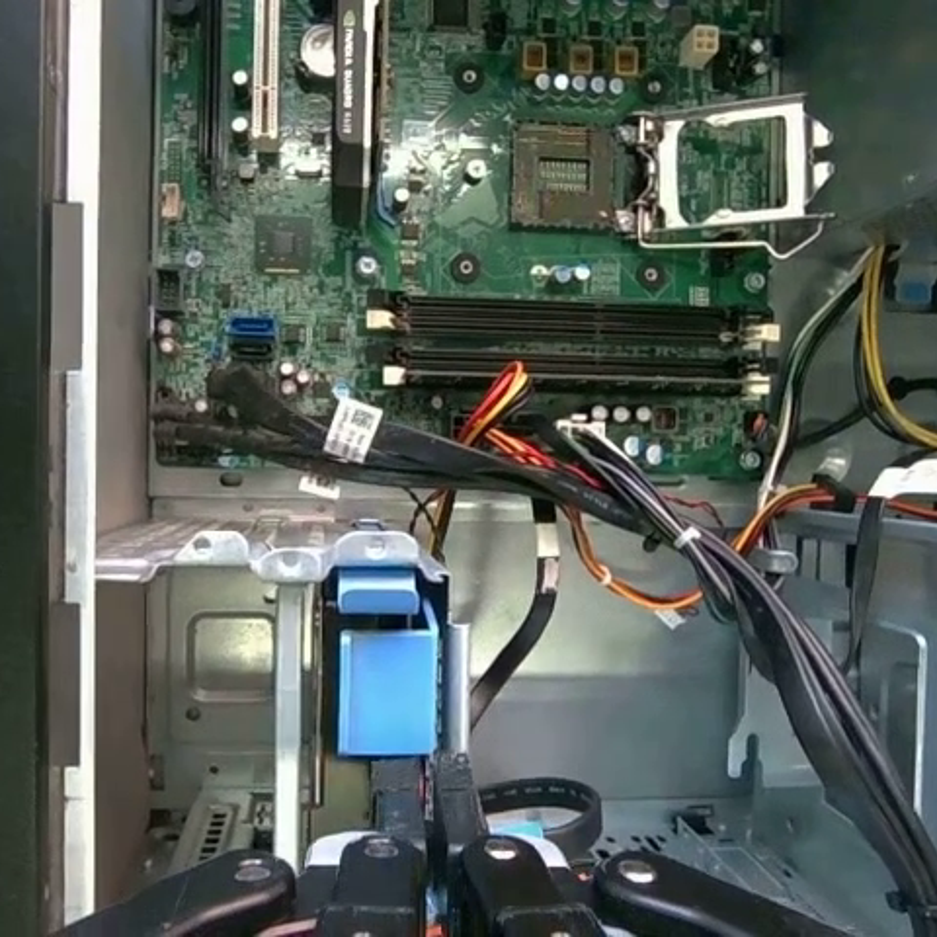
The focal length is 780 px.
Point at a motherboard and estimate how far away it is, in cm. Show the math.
Position in the image: (399, 184)
Opposite edges: (155, 235), (729, 239)
Apparent size = sqrt((729 - 155)**2 + (239 - 235)**2) = 574 px
True size ~ 22.4 cm
Distance = focal length * true size / apparent size = 780 * 22.4 / 574 = 30.4 cm
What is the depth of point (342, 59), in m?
0.23
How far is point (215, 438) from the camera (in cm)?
25.0
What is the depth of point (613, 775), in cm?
33.1
